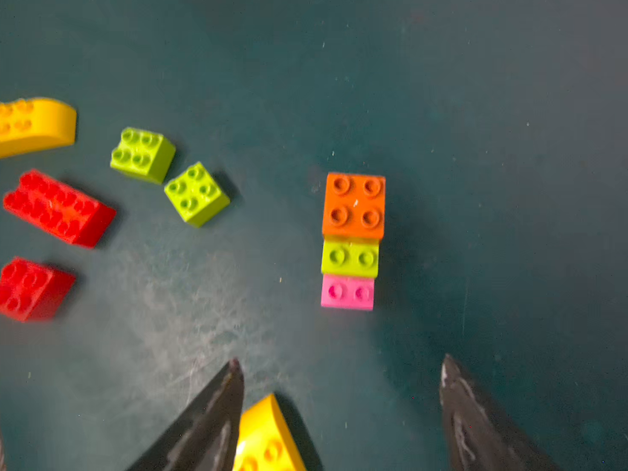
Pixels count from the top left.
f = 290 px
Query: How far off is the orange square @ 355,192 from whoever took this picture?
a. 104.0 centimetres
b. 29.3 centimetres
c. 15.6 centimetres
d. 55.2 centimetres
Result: c
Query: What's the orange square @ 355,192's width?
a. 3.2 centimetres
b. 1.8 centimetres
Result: a
